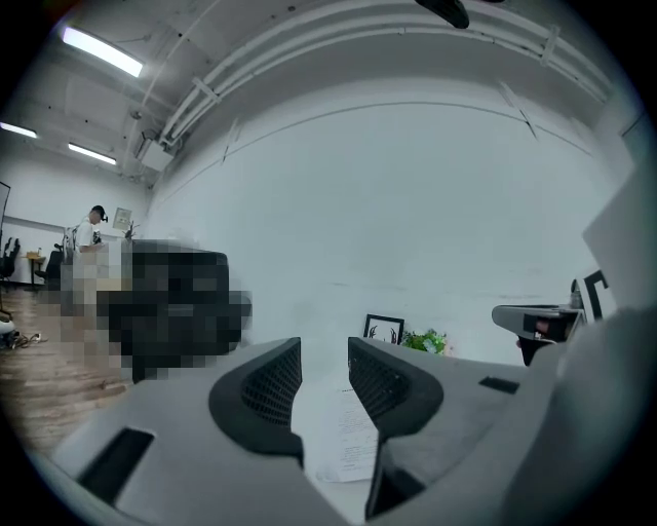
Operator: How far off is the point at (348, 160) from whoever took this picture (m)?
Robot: Approx. 0.737 m
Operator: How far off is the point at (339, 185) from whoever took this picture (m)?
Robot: Approx. 0.742 m
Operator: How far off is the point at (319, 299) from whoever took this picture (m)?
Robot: Approx. 0.719 m
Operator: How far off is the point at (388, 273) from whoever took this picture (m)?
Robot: Approx. 0.621 m
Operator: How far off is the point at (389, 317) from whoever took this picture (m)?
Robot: Approx. 0.584 m
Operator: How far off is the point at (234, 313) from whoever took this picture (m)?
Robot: Approx. 0.517 m
